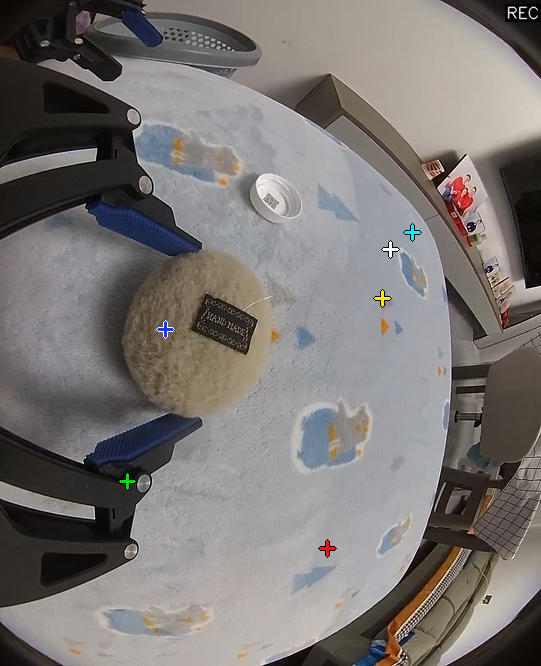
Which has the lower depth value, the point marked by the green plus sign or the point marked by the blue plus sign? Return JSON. {"estimate": "point marked by the green plus sign"}
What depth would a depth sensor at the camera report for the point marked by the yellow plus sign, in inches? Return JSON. {"estimate_in": 9.0}
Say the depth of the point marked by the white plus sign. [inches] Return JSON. {"estimate_in": 10.1}
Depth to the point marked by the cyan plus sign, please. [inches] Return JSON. {"estimate_in": 12.0}
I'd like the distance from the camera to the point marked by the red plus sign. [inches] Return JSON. {"estimate_in": 6.4}
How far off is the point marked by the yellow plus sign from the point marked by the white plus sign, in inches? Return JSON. {"estimate_in": 3.0}
